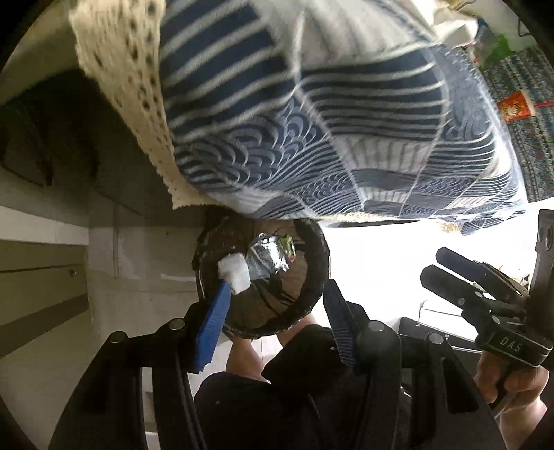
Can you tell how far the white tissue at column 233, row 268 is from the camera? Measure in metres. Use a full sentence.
Relative to the camera, the white tissue at column 233, row 268 sits at a depth of 0.405 metres.
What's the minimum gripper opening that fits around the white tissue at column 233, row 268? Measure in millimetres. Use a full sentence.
A grasp on the white tissue at column 233, row 268 requires a jaw opening of about 57 millimetres.
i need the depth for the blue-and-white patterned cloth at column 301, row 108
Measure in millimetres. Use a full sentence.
The distance between the lens and the blue-and-white patterned cloth at column 301, row 108 is 95 millimetres.
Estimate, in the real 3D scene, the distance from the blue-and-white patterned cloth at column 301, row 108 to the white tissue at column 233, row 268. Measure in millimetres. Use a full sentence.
The white tissue at column 233, row 268 lies at a distance from the blue-and-white patterned cloth at column 301, row 108 of about 351 millimetres.
